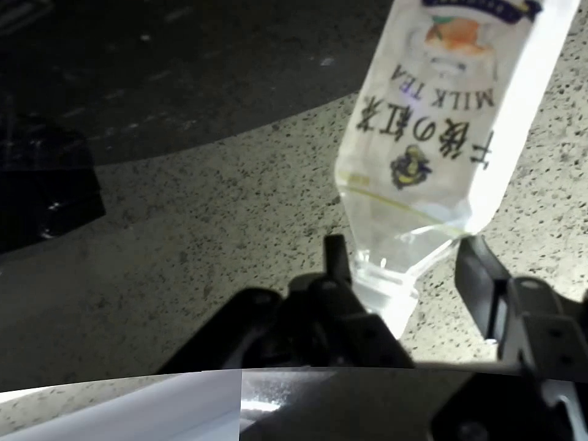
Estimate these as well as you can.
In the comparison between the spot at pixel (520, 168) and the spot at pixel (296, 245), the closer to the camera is the spot at pixel (520, 168).
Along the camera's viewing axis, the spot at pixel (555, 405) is 7.2 centimetres out.
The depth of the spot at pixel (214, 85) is 22.0 centimetres.
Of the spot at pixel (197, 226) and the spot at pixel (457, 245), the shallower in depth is the spot at pixel (457, 245).
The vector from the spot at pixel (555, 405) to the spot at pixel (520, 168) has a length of 25.9 centimetres.
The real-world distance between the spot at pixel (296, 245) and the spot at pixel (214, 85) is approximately 17.5 centimetres.
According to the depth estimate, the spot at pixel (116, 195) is 42.2 centimetres from the camera.
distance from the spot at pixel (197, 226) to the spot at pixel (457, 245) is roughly 28.8 centimetres
